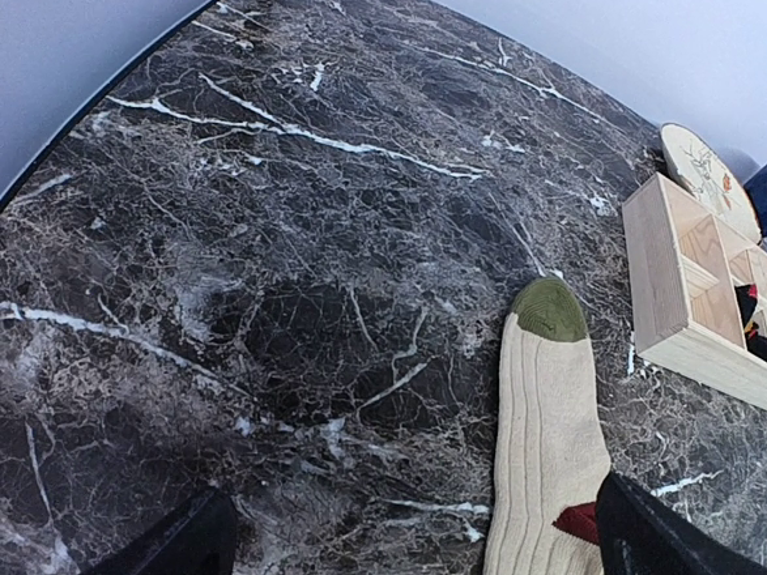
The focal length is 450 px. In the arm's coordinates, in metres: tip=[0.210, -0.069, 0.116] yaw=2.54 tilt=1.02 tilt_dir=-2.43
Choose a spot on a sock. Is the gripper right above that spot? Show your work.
Sock: pixel (553, 458)
Going straight down, the gripper lands at: (323, 515)
Gap right in the image: about 0.126 m
Gap up in the image: about 0.029 m
Image right, in the arm's axes = (cos(yaw), sin(yaw)) = (cos(2.54), sin(2.54)) = (-0.824, 0.566)
Image up, in the arm's axes = (-sin(yaw), cos(yaw)) = (-0.566, -0.824)
Move = gap right * image right + gap up * image up = 0.126 * (-0.824, 0.566) + 0.029 * (-0.566, -0.824) = (-0.120, 0.047) m
Target = tip + move = (0.210, -0.069) + (-0.120, 0.047) = (0.090, -0.022) m
Length of the move = sqrt((-0.120)^2 + 0.047^2) = 0.129 m
Lined up (within 0.02 m)? 0.129 >= 0.02, so no
